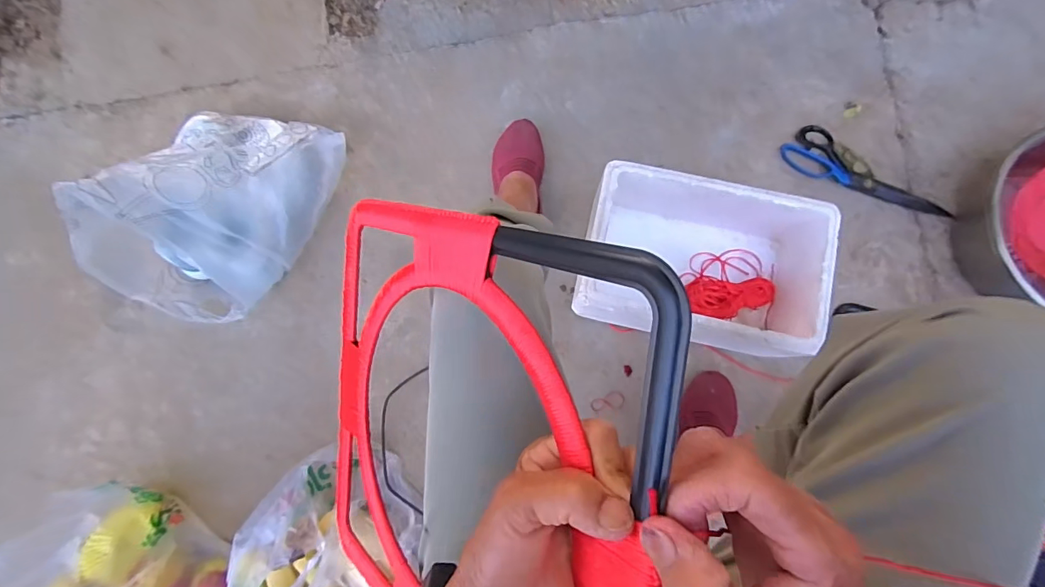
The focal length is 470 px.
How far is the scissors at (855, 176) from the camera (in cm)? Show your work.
Edge pixels: (807, 124), (947, 217)
Physical span across the view ≈ 29.2 cm
Apparent span = √((947 - 807)² + (217 - 124)²) = 168 px
Distance = focal length × physical span / apparent span = 470 × 29.2 / 168 = 81.7 cm
